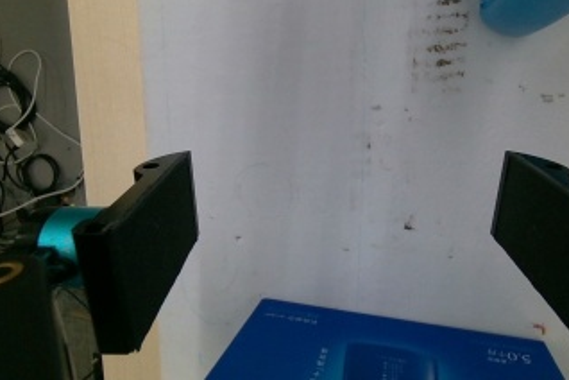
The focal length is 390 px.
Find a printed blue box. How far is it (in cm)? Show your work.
Pixel: (299, 341)
Endpoints: (235, 339), (528, 339)
Size in the image = 528 - 235 = 293 px
True size ≈ 24.4 cm
Depth = focal length * true size / size in the image = 390 * 24.4 / 293 = 32.5 cm
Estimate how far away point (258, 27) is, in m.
0.328
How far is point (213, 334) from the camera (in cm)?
39.3
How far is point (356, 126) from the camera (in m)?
0.323
